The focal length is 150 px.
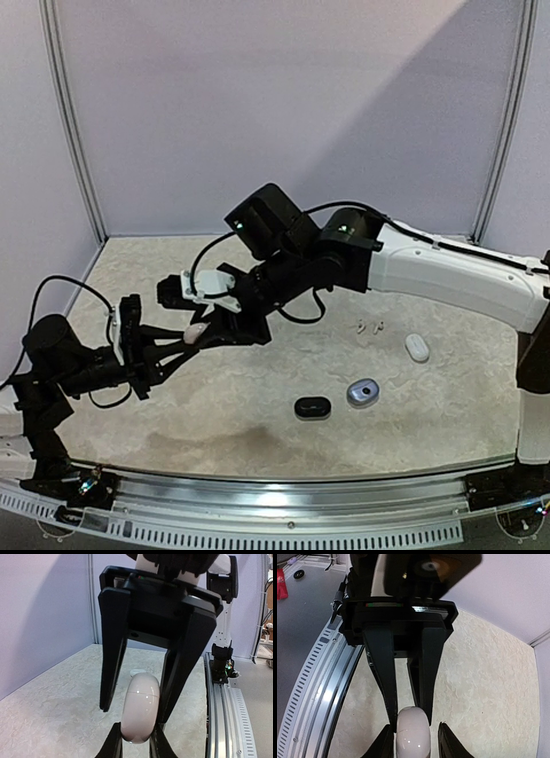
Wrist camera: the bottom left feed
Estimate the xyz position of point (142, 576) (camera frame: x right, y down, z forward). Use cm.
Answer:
(0.5, -5.7, 9.6)

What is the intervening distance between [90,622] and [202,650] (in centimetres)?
93.9

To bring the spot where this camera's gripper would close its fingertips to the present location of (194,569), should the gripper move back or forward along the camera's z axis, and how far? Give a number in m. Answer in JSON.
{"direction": "back", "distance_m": 0.022}

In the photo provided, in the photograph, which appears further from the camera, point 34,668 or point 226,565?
point 34,668

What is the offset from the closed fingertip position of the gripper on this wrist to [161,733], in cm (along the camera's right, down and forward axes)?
(1.5, -0.5, -1.6)

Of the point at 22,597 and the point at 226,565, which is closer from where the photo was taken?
the point at 226,565

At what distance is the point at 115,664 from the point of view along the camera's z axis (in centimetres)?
8.8

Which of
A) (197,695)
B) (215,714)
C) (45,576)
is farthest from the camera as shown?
(45,576)

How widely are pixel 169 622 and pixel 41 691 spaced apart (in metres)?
0.554

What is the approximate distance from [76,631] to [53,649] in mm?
199

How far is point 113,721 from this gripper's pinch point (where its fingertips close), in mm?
304

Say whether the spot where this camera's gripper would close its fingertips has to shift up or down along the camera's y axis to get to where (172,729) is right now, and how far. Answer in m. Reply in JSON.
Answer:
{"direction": "down", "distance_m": 0.140}

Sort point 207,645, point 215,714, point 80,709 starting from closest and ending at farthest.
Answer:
point 215,714, point 80,709, point 207,645

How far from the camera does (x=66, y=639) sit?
754 millimetres

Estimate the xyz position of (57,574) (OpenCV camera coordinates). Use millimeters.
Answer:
(-407, -418, 608)

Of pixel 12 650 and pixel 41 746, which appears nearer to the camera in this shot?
pixel 41 746

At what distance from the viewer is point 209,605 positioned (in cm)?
9.1

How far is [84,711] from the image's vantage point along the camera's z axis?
0.392m

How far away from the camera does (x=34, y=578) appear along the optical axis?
1.609ft

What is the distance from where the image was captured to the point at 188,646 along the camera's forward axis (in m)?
0.086

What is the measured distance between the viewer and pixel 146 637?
0.442 feet

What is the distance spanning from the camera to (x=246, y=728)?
10.99 inches

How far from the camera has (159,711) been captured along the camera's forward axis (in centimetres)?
9.1

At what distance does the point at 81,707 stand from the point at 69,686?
0.448 ft

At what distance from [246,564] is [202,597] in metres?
0.770

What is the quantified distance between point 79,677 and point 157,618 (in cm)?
53.9

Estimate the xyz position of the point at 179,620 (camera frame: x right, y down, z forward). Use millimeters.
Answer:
(33, -25, 103)
